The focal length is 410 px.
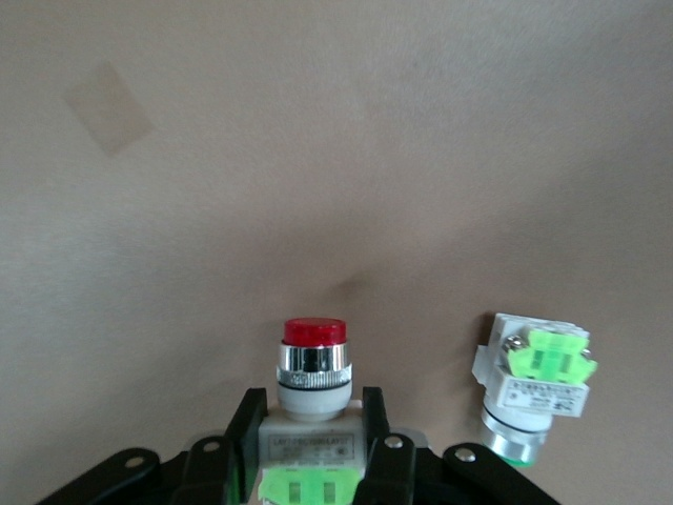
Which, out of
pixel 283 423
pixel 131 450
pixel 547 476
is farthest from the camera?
pixel 547 476

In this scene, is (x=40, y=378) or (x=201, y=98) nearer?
(x=201, y=98)

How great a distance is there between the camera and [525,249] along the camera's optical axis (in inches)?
7.11

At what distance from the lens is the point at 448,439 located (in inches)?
7.85

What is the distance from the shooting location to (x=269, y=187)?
6.66 inches

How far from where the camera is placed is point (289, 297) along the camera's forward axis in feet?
0.590

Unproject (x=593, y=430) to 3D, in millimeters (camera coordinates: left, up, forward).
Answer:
(-127, -87, 203)

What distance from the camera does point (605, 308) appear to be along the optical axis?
0.189 m

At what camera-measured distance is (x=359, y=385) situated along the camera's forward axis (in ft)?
0.626

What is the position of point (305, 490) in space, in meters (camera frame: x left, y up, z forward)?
(0.012, -0.082, 0.143)

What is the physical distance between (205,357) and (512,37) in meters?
0.187

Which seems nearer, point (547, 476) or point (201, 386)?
point (201, 386)

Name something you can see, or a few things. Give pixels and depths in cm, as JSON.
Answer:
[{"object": "held button", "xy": [313, 400], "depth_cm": 14.5}]

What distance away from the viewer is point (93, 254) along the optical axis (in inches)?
6.75

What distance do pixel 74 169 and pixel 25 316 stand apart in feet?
0.225

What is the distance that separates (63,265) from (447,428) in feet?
0.623

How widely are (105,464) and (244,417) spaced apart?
0.139 feet

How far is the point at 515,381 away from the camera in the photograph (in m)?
0.164
